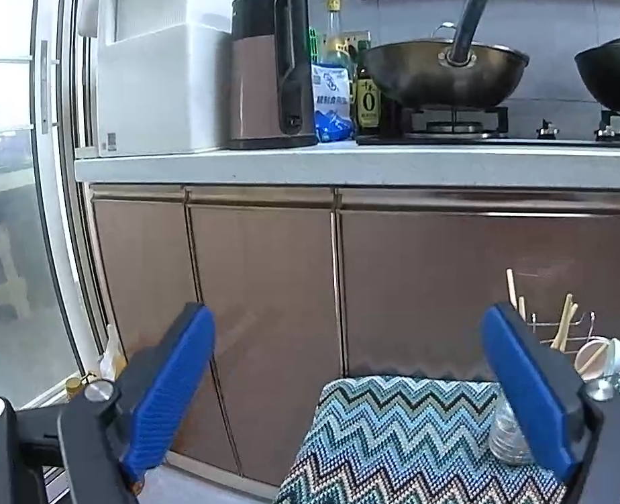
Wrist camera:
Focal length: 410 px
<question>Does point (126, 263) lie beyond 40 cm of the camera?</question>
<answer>Yes</answer>
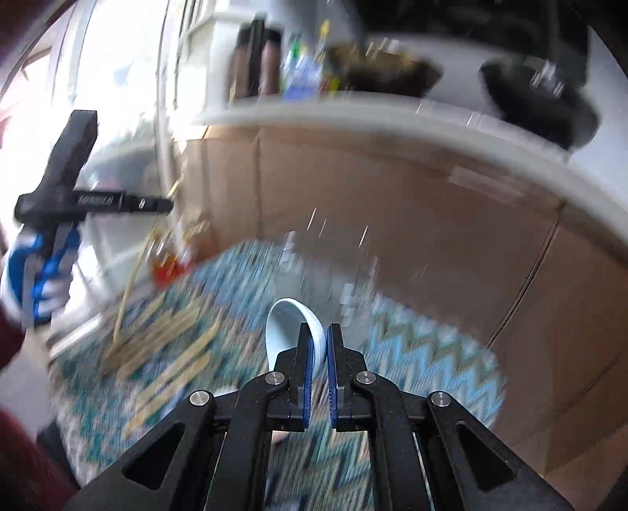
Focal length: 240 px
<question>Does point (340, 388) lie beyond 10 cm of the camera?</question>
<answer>No</answer>
